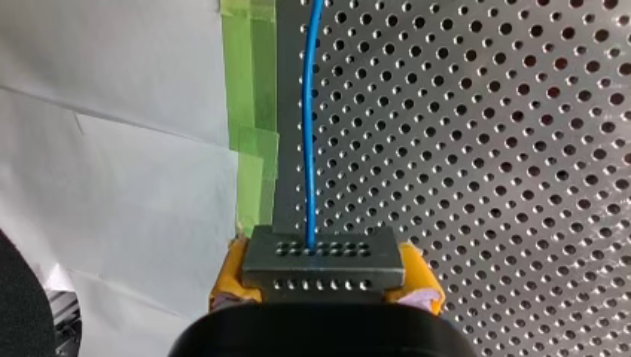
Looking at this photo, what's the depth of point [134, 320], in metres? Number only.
0.609
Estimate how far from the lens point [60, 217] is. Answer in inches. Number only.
22.8
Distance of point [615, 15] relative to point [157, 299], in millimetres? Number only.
547
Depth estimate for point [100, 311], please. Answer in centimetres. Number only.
64.3
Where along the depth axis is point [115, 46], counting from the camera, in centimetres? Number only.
43.8
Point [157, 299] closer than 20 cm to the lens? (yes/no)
no
